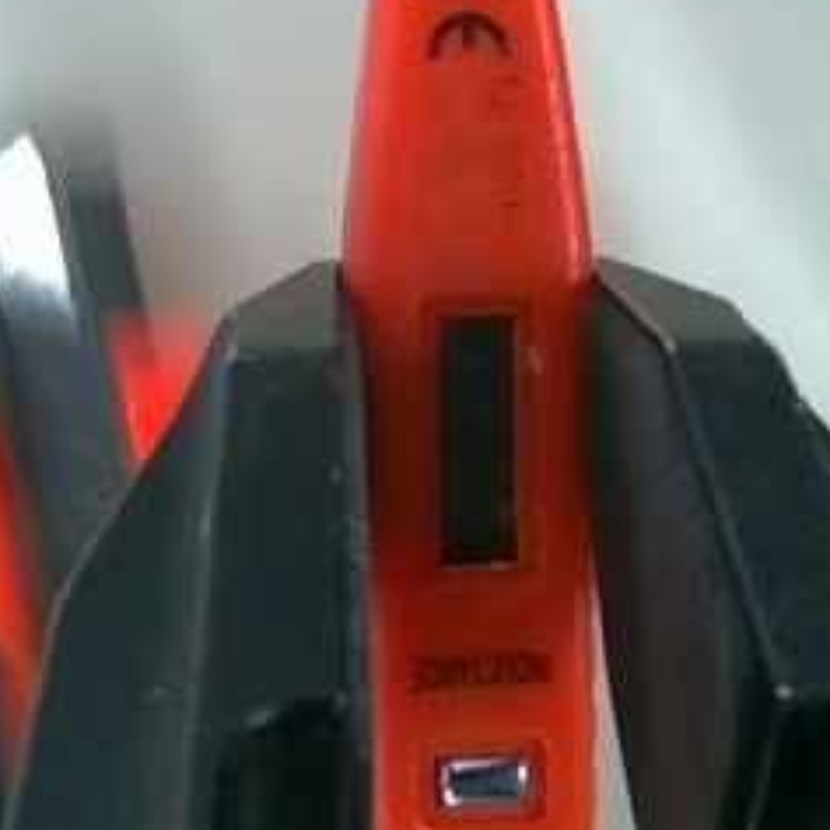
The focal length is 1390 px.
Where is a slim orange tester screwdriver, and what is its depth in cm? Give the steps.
Pixel: (460, 271)
Edges: (344, 222), (585, 218)
Apparent size = √((585 − 344)² + (222 − 218)²) = 241 px
True size ≈ 1.6 cm
Depth = focal length × true size / apparent size = 1390 × 1.6 / 241 = 9.2 cm
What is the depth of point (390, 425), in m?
0.090
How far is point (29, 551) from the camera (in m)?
0.134
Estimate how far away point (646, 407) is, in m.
0.079
